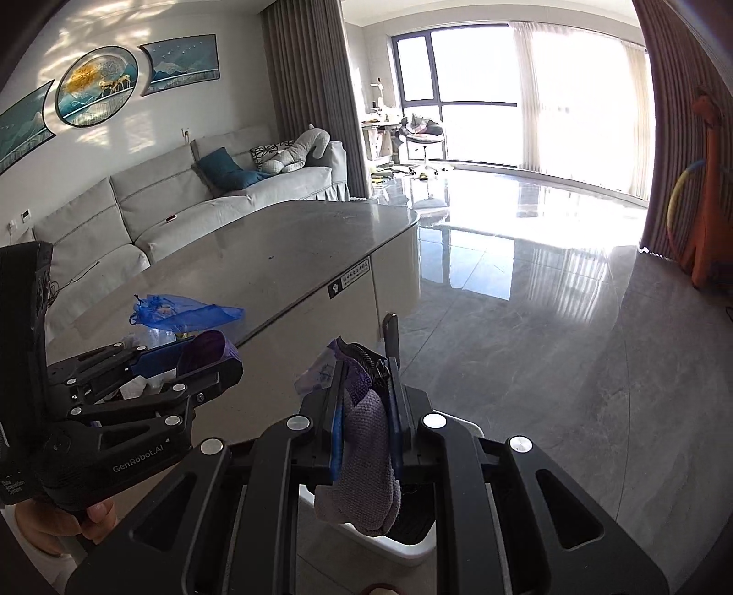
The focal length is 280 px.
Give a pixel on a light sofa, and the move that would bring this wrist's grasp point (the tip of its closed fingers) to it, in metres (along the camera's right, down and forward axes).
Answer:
[161, 206], offset (-1.459, -0.710, 1.395)

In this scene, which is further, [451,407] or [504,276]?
[504,276]

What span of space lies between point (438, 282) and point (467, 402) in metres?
0.617

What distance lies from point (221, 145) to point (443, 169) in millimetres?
2696

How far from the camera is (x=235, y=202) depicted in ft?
4.942

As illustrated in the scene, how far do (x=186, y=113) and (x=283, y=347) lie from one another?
2524 mm

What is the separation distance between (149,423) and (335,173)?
2.263 metres

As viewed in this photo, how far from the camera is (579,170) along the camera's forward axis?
95.04 inches

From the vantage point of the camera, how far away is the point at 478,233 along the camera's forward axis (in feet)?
5.223

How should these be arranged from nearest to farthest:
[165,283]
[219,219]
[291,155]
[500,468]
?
[500,468], [165,283], [219,219], [291,155]

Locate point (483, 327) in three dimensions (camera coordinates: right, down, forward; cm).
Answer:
(40.4, 8.9, 91.3)

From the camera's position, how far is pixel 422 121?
2.981 metres

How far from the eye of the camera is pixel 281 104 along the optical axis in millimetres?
2256

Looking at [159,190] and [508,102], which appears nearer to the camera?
[159,190]

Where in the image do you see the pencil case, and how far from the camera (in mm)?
[369,361], 111 mm

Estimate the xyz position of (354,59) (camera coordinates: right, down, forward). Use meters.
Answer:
(-0.157, -3.348, 2.819)

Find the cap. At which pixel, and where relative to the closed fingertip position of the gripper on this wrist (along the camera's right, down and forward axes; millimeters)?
[206, 350], offset (-102, -5, 26)

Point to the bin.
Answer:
[412,549]

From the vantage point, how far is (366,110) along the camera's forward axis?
10.212ft

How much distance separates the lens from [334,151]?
2002mm

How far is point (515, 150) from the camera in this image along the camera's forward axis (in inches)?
113.85
